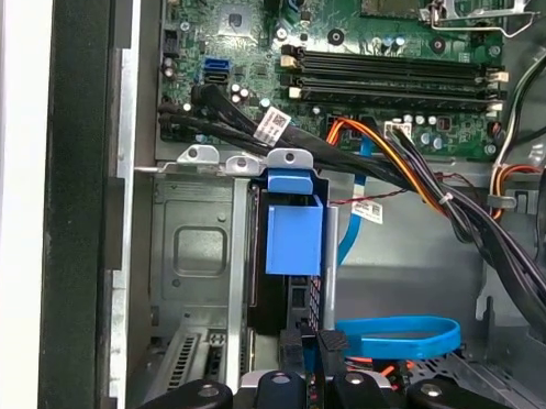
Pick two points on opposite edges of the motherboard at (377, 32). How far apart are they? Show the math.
Actual span ≈ 24.5 cm
Edge pixels: (163, 25), (501, 37)
Span in pixels = √((501 - 163)² + (37 - 25)²) = 338 px
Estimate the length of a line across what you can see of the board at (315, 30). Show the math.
Actual span ≈ 24.3 cm
Edge pixels: (164, 25), (500, 38)
Span in pixels = √((500 - 164)² + (38 - 25)²) = 336 px
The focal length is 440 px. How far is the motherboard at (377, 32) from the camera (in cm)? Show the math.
Distance from the camera = focal length × actual span / span in pixels = 440 × 24.5 / 338 = 31.9 cm
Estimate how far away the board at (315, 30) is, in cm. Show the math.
Distance from the camera = focal length × actual span / span in pixels = 440 × 24.3 / 336 = 31.8 cm
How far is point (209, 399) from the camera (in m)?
0.099
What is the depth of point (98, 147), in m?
0.144
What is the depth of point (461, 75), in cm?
31.1
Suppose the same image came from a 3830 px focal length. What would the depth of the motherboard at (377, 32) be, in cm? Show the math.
Distance from the camera = focal length × actual span / span in pixels = 3830 × 24.5 / 338 = 277.6 cm
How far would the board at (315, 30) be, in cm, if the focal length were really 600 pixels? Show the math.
Distance from the camera = focal length × actual span / span in pixels = 600 × 24.3 / 336 = 43.4 cm
